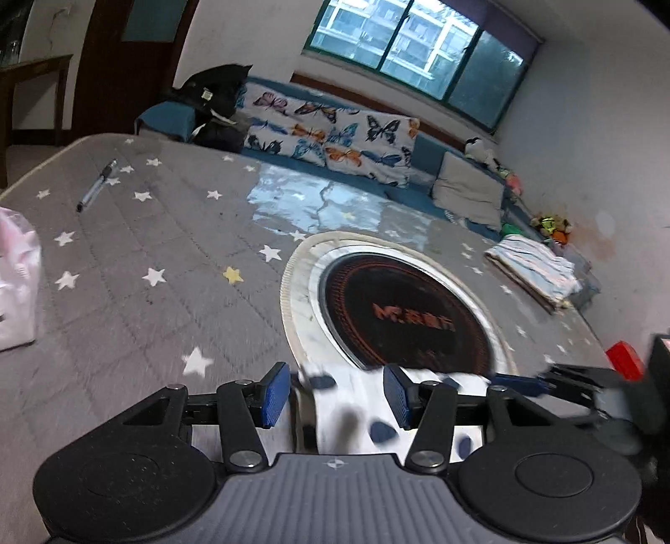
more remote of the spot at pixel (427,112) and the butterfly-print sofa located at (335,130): The spot at pixel (427,112)
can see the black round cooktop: Yes
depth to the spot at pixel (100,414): 14.6 cm
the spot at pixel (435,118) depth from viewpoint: 232.0 cm
